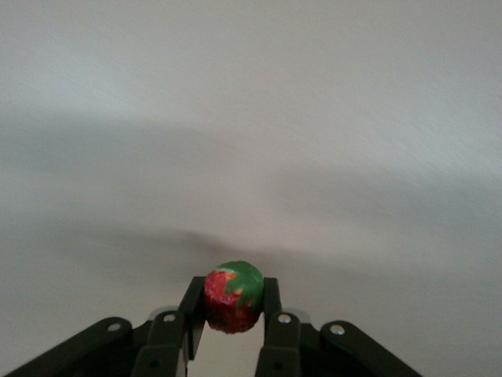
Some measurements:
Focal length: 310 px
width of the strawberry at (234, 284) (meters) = 0.026
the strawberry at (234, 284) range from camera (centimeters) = 13.6
